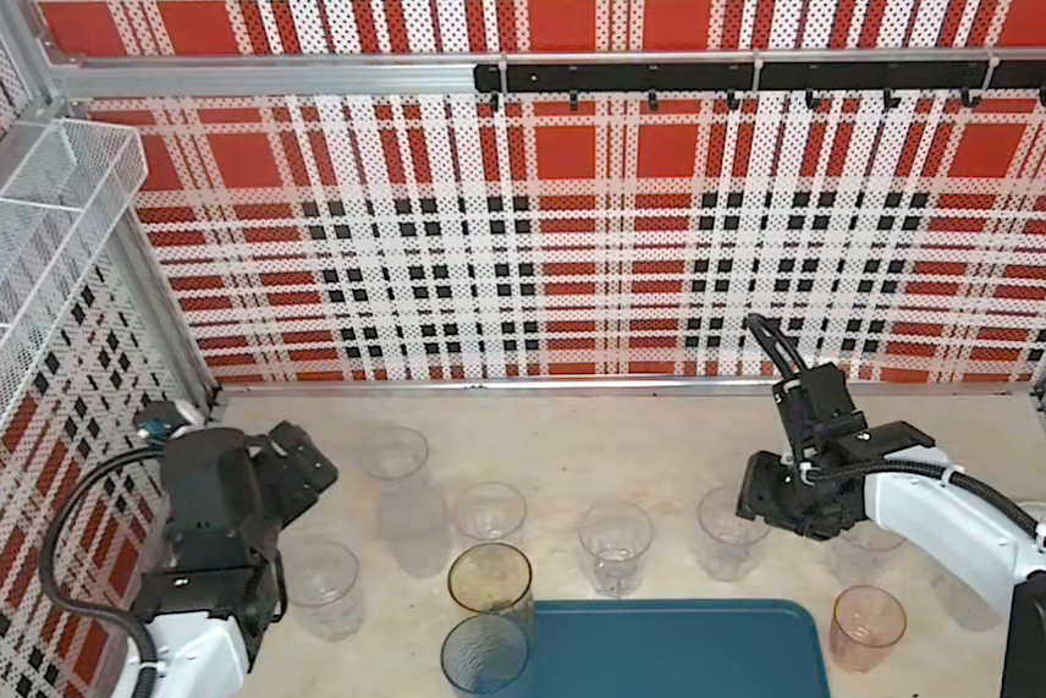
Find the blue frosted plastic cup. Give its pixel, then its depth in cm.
(486, 655), 89.3 cm
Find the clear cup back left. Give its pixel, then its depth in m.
(394, 455), 1.120 m
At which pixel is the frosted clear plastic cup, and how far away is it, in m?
(412, 516), 0.990 m
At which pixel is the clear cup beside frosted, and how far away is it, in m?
(482, 510), 1.069 m
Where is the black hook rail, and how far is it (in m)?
(650, 80), 0.897 m
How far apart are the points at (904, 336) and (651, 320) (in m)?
0.348
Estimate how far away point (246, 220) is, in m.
1.069
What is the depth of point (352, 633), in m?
0.995
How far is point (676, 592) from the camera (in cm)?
104.9
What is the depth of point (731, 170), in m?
1.033
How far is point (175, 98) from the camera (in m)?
0.948
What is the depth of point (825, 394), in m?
0.782
